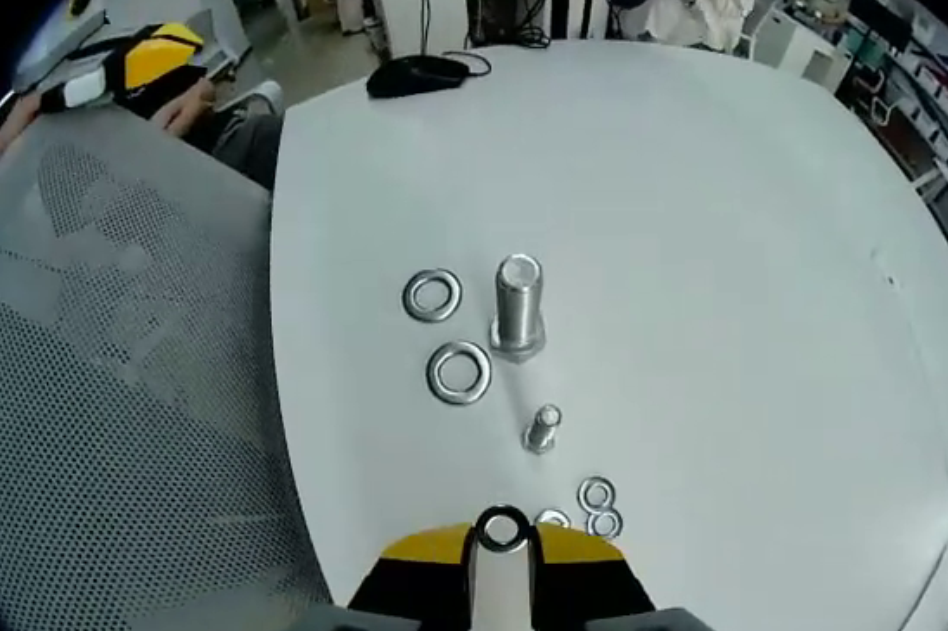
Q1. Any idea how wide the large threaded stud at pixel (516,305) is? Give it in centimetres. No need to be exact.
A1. 2 centimetres.

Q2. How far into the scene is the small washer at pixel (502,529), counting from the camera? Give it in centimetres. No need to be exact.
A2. 14 centimetres.

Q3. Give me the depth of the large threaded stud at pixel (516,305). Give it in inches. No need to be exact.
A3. 6 inches.

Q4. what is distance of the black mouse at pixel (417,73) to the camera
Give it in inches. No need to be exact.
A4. 11 inches.

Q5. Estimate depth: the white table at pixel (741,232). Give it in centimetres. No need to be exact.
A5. 23 centimetres.

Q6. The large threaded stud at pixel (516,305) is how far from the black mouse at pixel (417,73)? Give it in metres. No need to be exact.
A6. 0.32 metres.

